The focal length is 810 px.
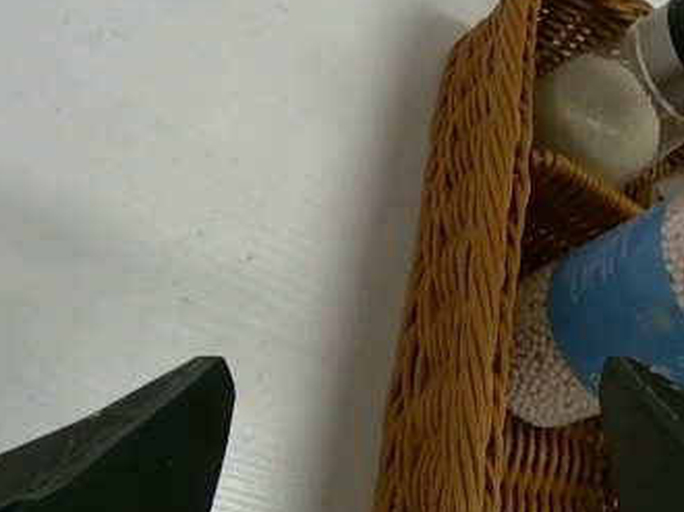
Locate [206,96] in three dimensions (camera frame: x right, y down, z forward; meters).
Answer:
(-0.048, -0.057, 0.298)

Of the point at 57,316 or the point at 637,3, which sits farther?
the point at 637,3

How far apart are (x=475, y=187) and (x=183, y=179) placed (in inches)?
3.93

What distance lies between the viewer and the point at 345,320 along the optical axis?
289 millimetres

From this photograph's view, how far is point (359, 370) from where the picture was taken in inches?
11.18

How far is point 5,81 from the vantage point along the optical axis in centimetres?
26.2

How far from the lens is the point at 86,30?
0.932ft

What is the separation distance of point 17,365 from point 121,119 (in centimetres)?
9.0

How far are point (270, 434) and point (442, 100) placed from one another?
6.64 inches

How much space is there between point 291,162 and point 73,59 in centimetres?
8.0

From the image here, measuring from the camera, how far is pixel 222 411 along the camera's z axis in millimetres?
150

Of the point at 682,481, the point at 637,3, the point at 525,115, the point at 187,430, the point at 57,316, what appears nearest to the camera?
the point at 682,481

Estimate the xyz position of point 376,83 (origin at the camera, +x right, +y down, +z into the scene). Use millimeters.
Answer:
(15, -73, 346)

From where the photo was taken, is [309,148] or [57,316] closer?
[57,316]

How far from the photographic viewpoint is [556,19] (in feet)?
1.209

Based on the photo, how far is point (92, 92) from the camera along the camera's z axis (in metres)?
0.276

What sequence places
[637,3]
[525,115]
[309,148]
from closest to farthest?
[525,115], [309,148], [637,3]

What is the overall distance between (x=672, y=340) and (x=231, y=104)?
0.175m

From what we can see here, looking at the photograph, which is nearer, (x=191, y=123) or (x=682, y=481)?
(x=682, y=481)

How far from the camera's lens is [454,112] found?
0.337 m

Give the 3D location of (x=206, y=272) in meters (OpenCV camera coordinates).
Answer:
(-0.043, 0.006, 0.270)

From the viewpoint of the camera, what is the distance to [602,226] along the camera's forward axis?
12.20 inches

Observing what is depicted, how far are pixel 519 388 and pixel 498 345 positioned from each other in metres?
0.055
